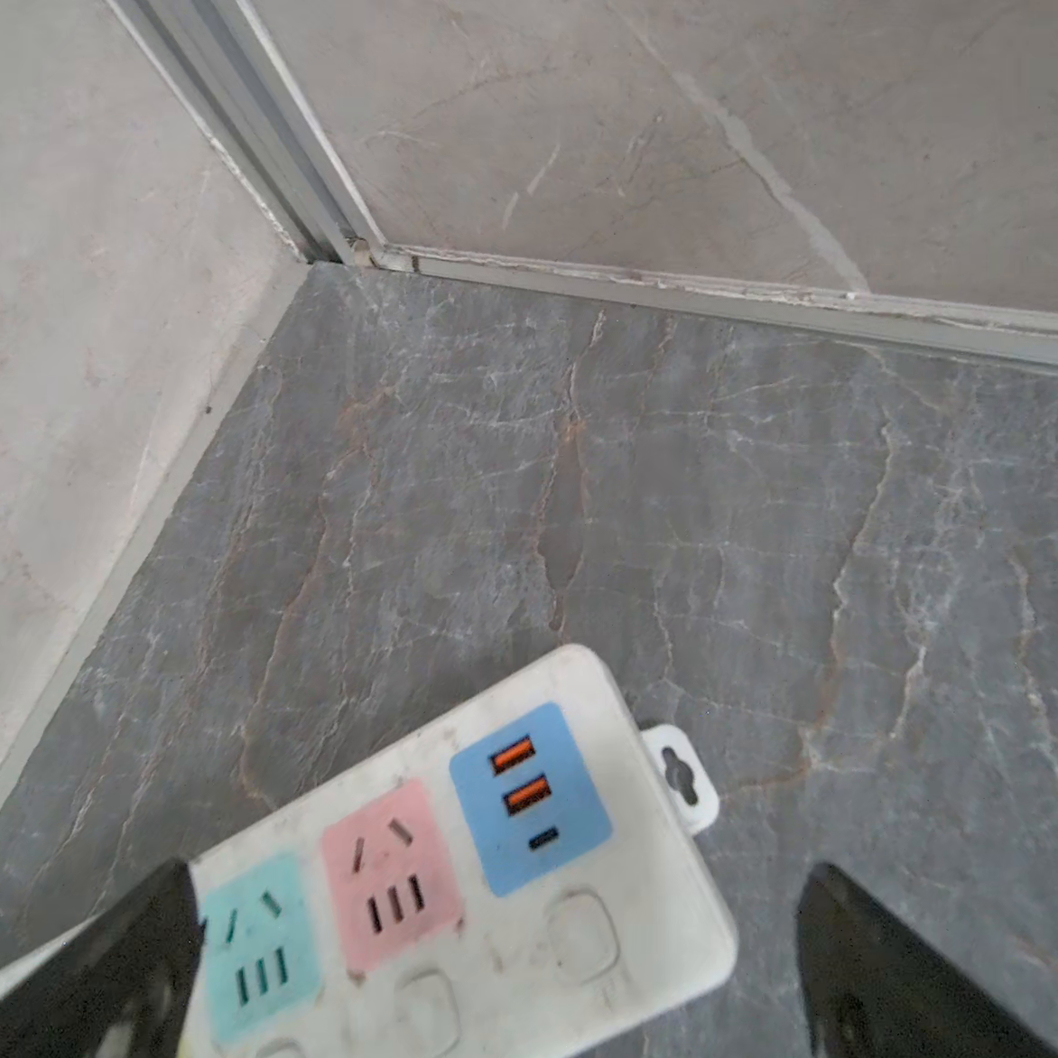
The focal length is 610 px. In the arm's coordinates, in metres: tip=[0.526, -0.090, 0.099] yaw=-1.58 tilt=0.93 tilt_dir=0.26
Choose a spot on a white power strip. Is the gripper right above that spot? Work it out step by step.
White power strip: pixel (468, 912)
Spot straight below the gripper: (591, 870)
Offset right in the image ≈ -0.032 m
Offset up in the image ≈ -0.009 m
Image right, in the arm's axes = (cos(yaw), sin(yaw)) = (cos(-1.58), sin(-1.58)) = (-0.009, -1.000)
Image up, in the arm's axes = (-sin(yaw), cos(yaw)) = (1.000, -0.009)
Move = offset right × image right + offset up × image up = -0.032 × (-0.009, -1.000) + (-0.009) × (1.000, -0.009) = (-0.009, 0.032) m
New position = tip + move = (0.526, -0.090) + (-0.009, 0.032) = (0.517, -0.058) m
Distance to move = √((-0.009)² + 0.032²) = 0.033 m
Lined up (within 0.02 m)? 0.033 ≥ 0.02, so no
